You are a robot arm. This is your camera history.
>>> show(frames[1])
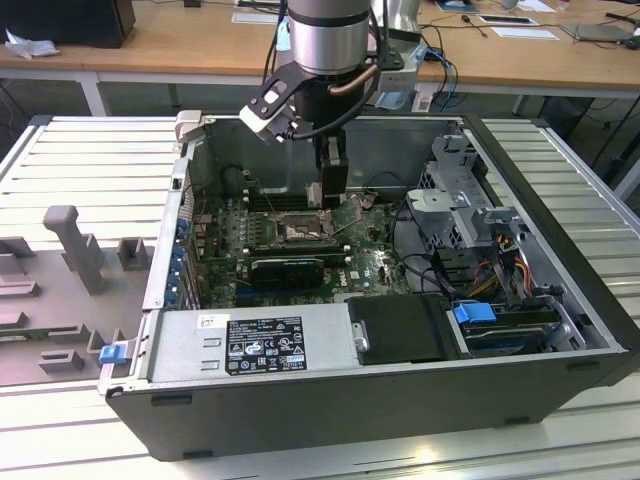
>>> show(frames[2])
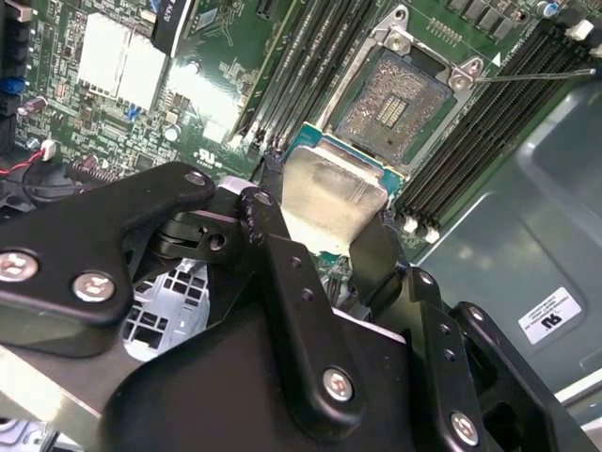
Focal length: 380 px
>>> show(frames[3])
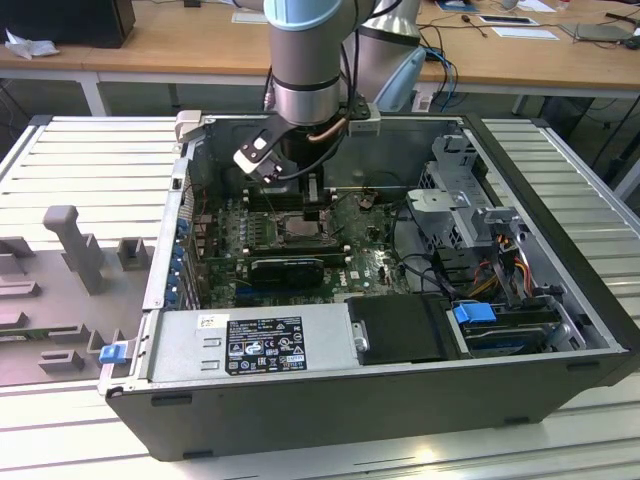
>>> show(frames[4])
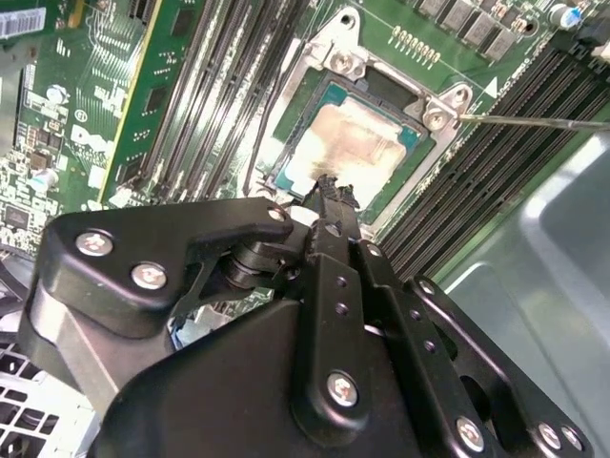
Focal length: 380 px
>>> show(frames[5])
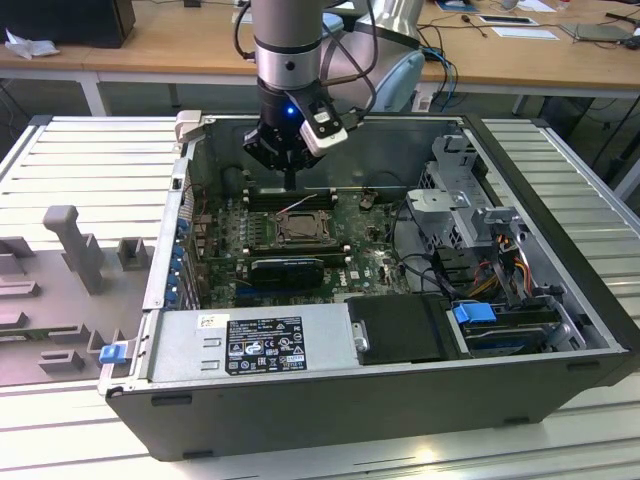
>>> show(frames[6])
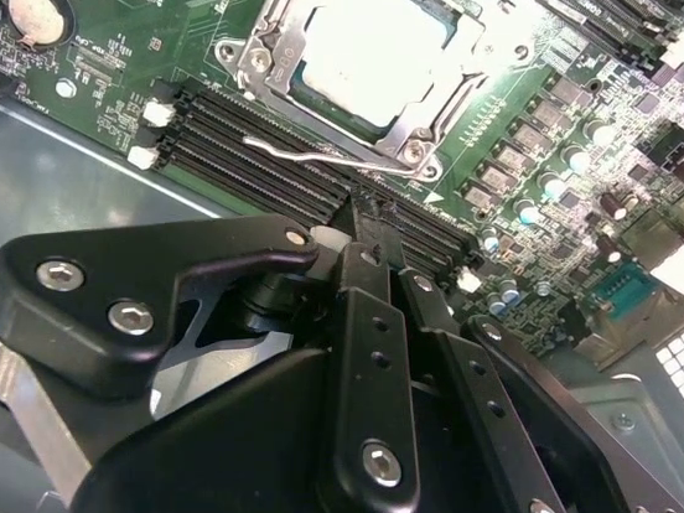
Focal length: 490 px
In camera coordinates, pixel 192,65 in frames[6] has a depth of 188 millimetres.
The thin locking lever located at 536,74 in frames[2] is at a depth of 221 millimetres.
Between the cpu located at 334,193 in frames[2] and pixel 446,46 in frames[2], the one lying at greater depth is pixel 446,46 in frames[2].
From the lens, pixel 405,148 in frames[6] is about 196 millimetres away.
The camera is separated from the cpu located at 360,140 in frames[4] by 160 millimetres.
